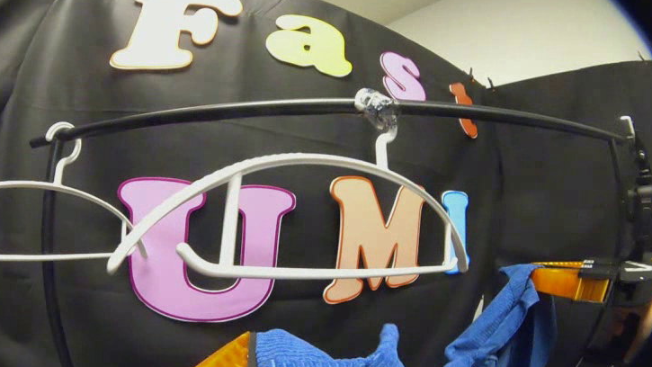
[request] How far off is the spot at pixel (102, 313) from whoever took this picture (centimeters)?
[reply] 34.0
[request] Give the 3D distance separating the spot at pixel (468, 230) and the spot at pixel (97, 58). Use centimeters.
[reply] 119.3
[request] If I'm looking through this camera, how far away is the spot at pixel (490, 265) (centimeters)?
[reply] 103.4
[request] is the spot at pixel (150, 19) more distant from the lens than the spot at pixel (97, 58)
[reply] Yes.
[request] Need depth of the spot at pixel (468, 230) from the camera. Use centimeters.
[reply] 92.8
